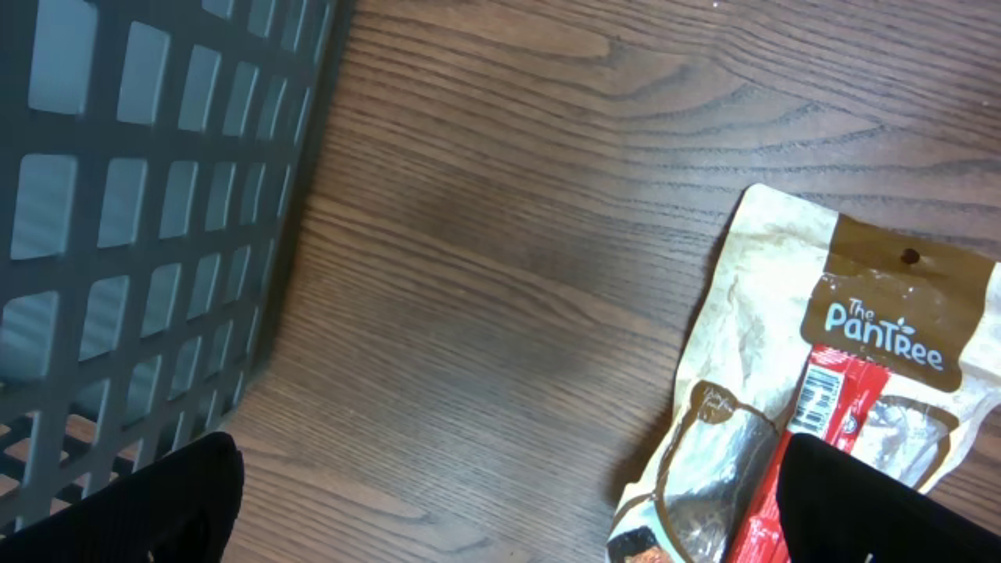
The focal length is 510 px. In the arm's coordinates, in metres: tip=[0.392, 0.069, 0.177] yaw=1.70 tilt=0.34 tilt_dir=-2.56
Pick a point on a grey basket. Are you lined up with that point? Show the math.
Grey basket: at (161, 91)
Going straight down, the gripper lands at: (552, 296)
Error right in the image ~ -0.101 m
Error up in the image ~ 0.079 m
Image right, in the arm's axes = (cos(yaw), sin(yaw)) = (cos(1.70), sin(1.70)) = (-0.129, 0.992)
Image up, in the arm's axes = (-sin(yaw), cos(yaw)) = (-0.992, -0.129)
Move = error right * image right + error up * image up = -0.101 * (-0.129, 0.992) + 0.079 * (-0.992, -0.129) = (-0.065, -0.110) m
Goal = tip + move = (0.392, 0.069) + (-0.065, -0.110) = (0.327, -0.041) m
Length of the move = sqrt((-0.065)**2 + (-0.110)**2) = 0.128 m
Lined up (within 0.02 m)? 0.128 >= 0.02, so no
